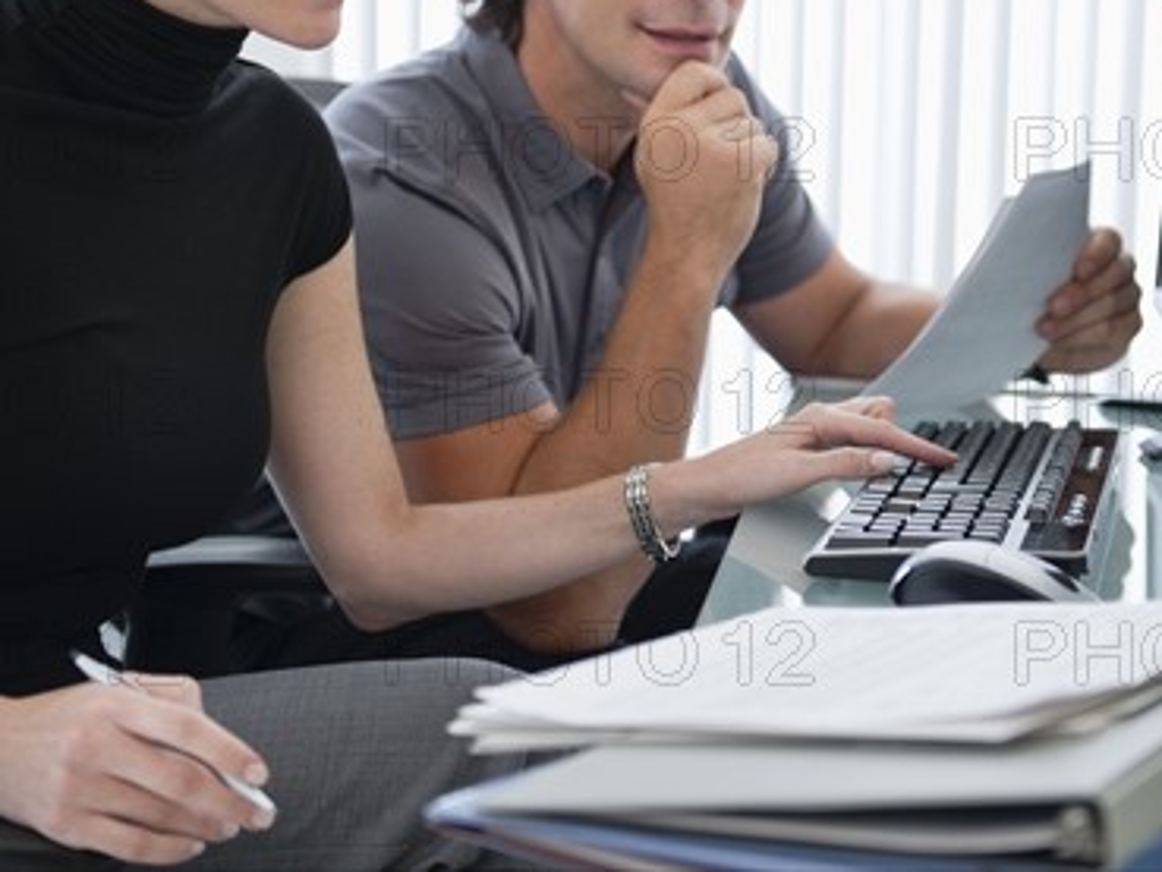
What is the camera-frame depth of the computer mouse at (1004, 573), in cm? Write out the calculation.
Edge pixels: (890, 598), (1093, 593)
True span across the line of sight: about 11.7 cm
Apparent span = sqrt((1093 - 890)^2 + (598 - 593)^2) = 203 px
Focal length: about 2120 px
Depth = focal length * true span / apparent span = 2120 * 11.7 / 203 = 122.2 cm
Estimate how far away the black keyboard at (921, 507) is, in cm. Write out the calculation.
Edge pixels: (832, 519), (1107, 511)
True span across the line of sight: about 19.9 cm
Apparent span = sqrt((1107 - 832)^2 + (519 - 511)^2) = 275 px
Depth = focal length * true span / apparent span = 2120 * 19.9 / 275 = 153.4 cm
